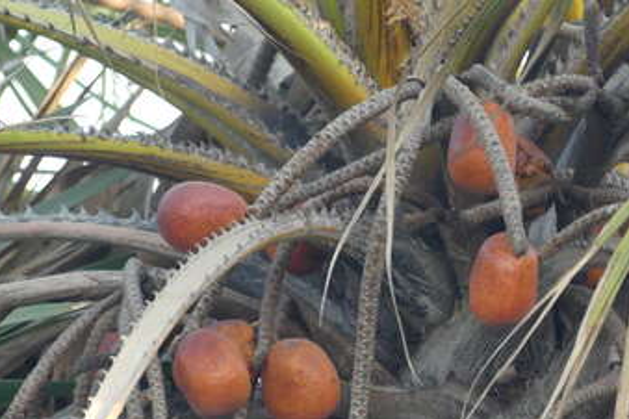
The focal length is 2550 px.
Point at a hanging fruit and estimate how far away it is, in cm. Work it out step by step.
Location: (503, 282)
Edge pixels: (496, 323), (503, 232)
Size in pixels = √((503 - 496)² + (323 - 232)²) = 91 px
Actual size ≈ 7.3 cm
Distance = focal length · actual size / size in pixels = 2550 · 7.3 / 91 = 204.6 cm
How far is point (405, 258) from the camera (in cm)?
219.1
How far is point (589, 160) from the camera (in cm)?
218.4
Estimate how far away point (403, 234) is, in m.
2.187
